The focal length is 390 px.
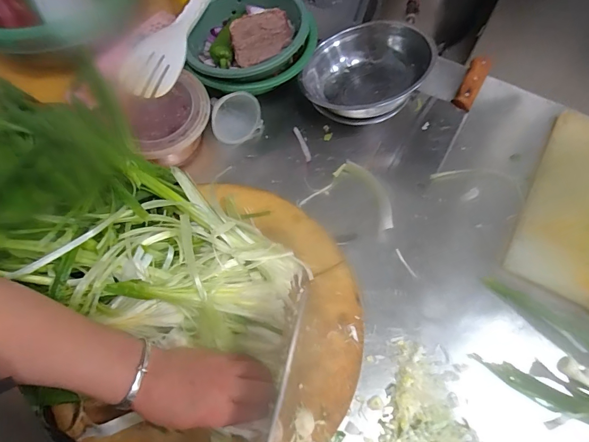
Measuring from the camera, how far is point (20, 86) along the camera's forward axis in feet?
2.196

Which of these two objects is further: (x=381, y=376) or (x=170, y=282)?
(x=381, y=376)

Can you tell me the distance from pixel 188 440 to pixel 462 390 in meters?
0.324

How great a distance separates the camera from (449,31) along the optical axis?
165.0 centimetres

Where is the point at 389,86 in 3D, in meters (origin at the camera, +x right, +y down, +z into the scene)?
(0.152, -0.217, 0.637)

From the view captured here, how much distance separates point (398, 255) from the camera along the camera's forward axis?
0.564 meters

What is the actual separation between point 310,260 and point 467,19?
5.157ft

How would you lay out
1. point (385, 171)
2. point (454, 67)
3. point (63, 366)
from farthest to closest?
point (454, 67) > point (385, 171) > point (63, 366)

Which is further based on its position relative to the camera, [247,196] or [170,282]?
[247,196]

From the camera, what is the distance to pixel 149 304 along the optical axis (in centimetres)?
39.2

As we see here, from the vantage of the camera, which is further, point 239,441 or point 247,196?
point 247,196

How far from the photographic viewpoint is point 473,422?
0.484 m

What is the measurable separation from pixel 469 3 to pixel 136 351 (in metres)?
1.760

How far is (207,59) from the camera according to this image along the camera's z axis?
622 mm

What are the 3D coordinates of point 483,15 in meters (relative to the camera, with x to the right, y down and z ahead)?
(0.757, -0.829, 1.599)

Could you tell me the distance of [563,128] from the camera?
66.0 cm

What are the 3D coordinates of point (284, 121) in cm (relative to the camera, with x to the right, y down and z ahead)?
(-1.8, -17.2, 67.5)

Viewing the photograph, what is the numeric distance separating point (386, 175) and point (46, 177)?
1.557 ft

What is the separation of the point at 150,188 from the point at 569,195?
589mm

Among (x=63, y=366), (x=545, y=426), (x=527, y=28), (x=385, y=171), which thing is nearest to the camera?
(x=63, y=366)

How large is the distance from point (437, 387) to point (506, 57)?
172.0cm

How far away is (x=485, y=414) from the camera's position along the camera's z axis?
488mm

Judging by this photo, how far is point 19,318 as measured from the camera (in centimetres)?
30.4
